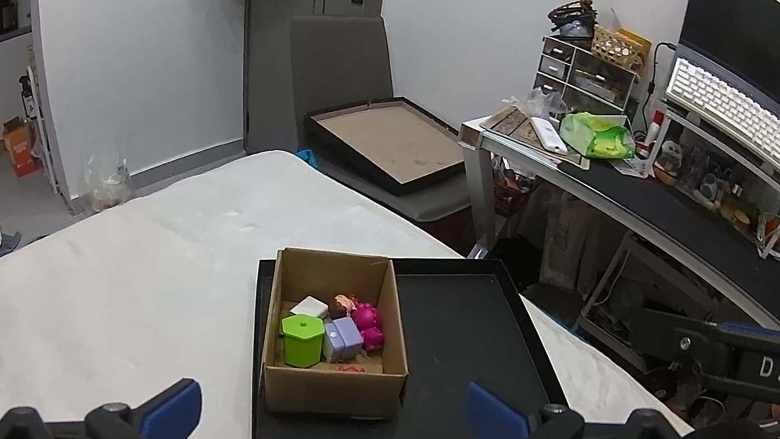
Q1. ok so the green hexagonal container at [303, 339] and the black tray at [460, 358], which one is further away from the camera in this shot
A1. the black tray

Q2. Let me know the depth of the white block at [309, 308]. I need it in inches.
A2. around 22.8 inches

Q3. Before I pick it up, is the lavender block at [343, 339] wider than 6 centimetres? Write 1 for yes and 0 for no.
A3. 0

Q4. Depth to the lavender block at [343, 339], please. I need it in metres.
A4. around 0.525 metres

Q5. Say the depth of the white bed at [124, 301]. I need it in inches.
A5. around 23.7 inches

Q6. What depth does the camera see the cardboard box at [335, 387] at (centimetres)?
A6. around 43.7 centimetres

